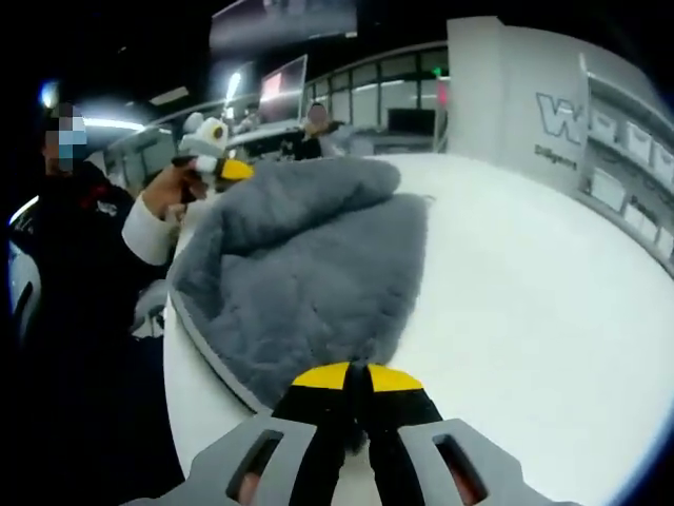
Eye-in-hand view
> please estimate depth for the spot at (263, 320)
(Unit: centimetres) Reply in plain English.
Seen from the camera, the spot at (263, 320) lies at a depth of 14.6 cm.
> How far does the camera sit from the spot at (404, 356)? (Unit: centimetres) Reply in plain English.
In camera coordinates, the spot at (404, 356) has a depth of 13.2 cm.
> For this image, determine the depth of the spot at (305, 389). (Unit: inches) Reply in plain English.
Seen from the camera, the spot at (305, 389) lies at a depth of 3.1 in.
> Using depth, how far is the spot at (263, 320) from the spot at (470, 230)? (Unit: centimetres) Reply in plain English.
Between the spot at (263, 320) and the spot at (470, 230), the distance is 28.8 cm.
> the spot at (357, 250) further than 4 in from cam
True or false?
True
